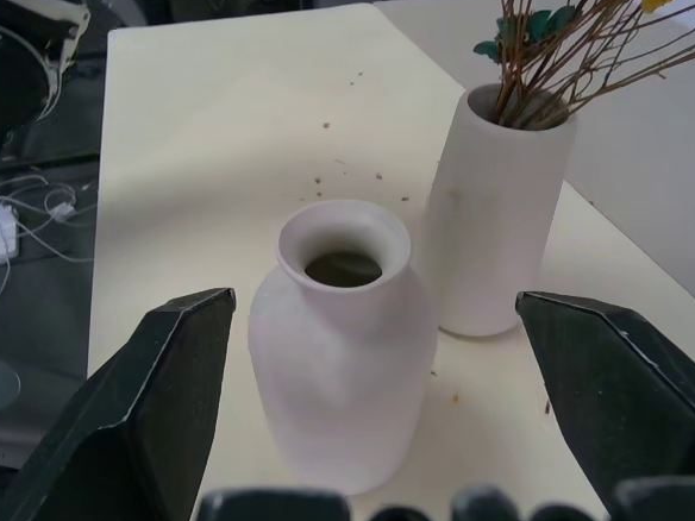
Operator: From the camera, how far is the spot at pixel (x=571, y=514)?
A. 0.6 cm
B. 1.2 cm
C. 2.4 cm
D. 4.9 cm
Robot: D.
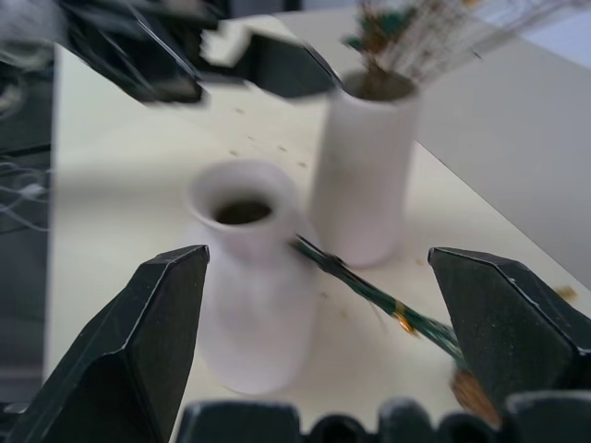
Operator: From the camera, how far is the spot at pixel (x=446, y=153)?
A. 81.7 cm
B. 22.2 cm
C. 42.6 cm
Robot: C.
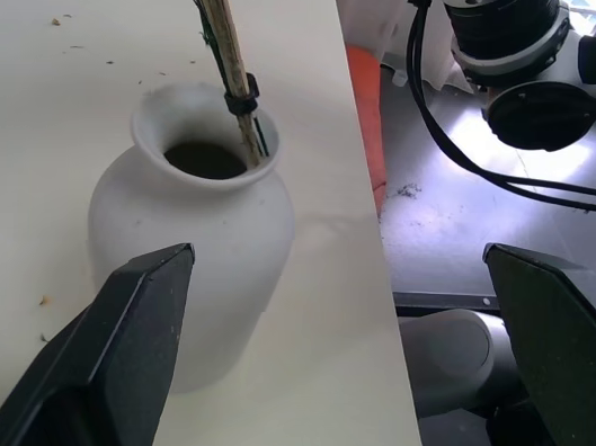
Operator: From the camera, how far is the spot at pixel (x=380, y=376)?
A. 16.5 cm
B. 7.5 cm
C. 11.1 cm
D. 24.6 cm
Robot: D.
